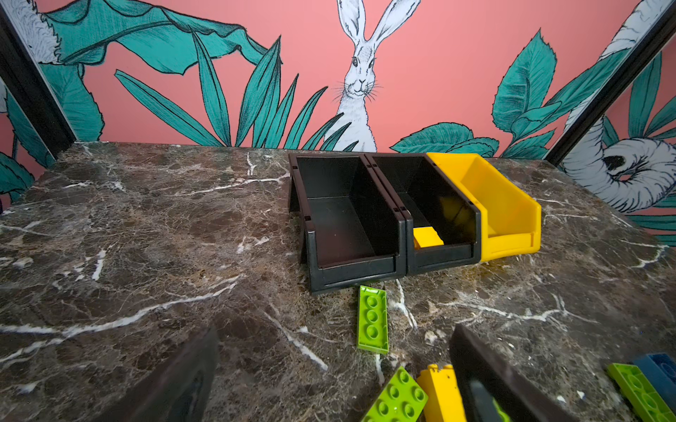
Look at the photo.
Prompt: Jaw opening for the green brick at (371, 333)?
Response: Approximately 32 millimetres.

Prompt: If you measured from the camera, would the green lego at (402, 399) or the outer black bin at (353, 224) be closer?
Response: The green lego.

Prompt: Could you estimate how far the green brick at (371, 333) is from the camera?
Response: Approximately 256 millimetres.

